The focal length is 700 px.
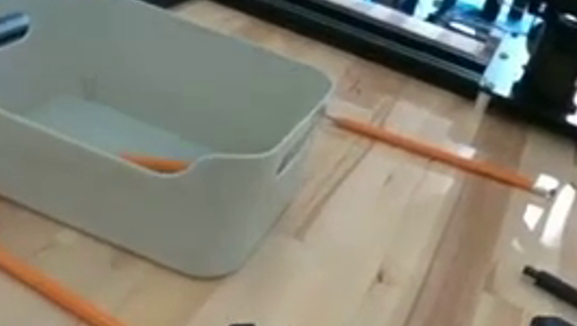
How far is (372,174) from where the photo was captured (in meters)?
0.505

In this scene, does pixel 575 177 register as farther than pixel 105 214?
Yes

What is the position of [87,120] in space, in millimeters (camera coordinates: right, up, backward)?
(-132, 27, -478)

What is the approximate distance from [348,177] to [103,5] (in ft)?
0.643

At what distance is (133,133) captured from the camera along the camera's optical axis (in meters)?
0.475

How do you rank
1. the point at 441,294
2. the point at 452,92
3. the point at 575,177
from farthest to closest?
1. the point at 452,92
2. the point at 575,177
3. the point at 441,294

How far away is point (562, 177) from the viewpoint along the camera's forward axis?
1.875 ft

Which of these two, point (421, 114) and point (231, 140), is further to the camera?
point (421, 114)

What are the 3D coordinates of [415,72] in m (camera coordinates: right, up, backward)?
(0.124, 0.086, -0.686)

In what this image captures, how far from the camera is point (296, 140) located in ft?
1.216

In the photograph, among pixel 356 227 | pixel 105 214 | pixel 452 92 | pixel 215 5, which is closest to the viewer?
pixel 105 214

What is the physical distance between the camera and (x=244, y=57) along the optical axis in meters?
0.449

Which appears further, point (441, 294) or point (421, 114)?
point (421, 114)

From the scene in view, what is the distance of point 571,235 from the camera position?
49.4 cm

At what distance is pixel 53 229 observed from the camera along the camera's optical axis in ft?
1.241

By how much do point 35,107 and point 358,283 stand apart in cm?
24.0

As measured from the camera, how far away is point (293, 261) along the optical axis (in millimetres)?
399

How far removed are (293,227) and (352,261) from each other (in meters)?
0.043

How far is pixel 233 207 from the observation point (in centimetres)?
34.5

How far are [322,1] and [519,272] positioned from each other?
423mm

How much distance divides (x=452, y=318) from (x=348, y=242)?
79 mm

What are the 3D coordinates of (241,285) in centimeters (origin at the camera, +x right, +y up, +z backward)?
(-2.4, -6.5, -37.1)

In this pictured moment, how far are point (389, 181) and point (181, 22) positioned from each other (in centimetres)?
17.7
